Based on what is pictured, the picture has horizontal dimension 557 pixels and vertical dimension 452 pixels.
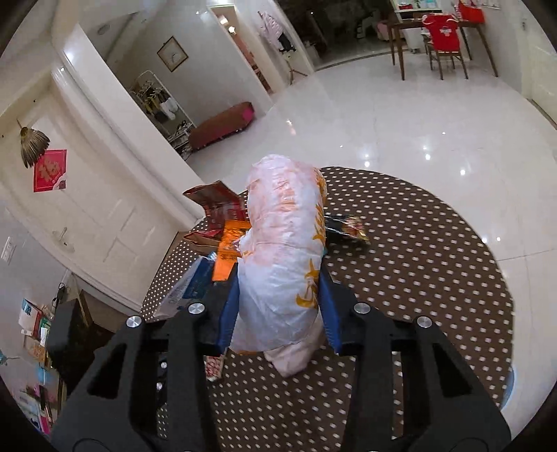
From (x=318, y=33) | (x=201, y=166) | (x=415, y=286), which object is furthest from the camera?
(x=318, y=33)

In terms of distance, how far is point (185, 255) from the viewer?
37.8 centimetres

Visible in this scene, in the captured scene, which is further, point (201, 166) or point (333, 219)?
point (201, 166)

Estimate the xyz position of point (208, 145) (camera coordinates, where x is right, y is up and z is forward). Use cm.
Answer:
(-117.0, 115.1, 329.7)

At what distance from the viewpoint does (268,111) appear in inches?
116.10

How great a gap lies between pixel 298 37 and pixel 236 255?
443.8 centimetres

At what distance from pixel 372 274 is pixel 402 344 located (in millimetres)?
146

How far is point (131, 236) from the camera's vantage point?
148.6 cm

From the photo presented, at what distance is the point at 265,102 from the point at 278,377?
3373 millimetres

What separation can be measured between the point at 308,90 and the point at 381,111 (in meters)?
1.600

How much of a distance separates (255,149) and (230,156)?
38.9 cm

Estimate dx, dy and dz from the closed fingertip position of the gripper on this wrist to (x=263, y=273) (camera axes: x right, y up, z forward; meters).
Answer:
(-0.008, 0.008, -0.027)

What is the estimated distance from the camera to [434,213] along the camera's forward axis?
0.195 m

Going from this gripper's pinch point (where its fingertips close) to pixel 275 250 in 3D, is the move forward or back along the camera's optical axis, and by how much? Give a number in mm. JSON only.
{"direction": "back", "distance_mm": 21}

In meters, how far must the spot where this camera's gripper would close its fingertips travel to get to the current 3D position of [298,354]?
0.106

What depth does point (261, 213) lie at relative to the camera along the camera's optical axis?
12.3 cm

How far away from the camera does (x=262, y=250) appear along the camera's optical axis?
4.40 inches

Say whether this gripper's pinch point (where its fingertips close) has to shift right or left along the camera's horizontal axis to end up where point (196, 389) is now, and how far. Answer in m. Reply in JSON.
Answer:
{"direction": "left", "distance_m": 0.024}

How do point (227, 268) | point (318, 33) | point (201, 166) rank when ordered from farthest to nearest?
point (318, 33), point (201, 166), point (227, 268)

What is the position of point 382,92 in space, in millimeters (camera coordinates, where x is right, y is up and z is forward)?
(1108, 1315, 1842)

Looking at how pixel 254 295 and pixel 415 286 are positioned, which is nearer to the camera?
pixel 254 295

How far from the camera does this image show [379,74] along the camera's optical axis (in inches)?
87.06

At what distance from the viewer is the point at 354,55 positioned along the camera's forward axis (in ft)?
10.415

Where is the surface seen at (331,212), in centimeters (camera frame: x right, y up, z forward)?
(6.7, 0.3, 27.0)

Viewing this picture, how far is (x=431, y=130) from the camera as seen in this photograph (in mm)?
1175

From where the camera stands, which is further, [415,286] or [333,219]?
[333,219]

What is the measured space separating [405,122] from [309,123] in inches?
39.43
